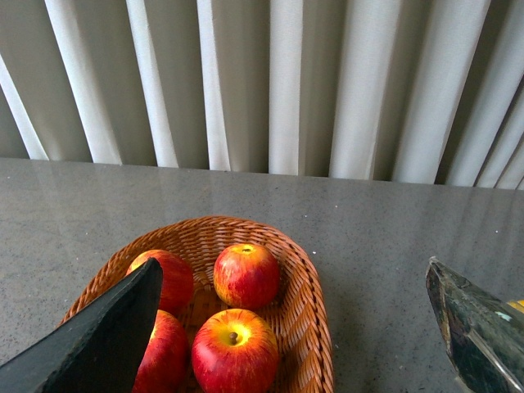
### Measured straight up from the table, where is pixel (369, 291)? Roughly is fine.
0.00 metres

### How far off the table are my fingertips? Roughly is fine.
0.25 metres

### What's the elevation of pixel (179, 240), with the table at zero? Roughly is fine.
0.06 metres

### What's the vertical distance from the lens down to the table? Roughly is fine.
0.32 metres

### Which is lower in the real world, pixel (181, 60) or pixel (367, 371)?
pixel (367, 371)

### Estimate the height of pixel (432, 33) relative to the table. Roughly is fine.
0.28 metres

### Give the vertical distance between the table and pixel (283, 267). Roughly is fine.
0.05 metres

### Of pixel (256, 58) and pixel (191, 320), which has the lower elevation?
pixel (191, 320)

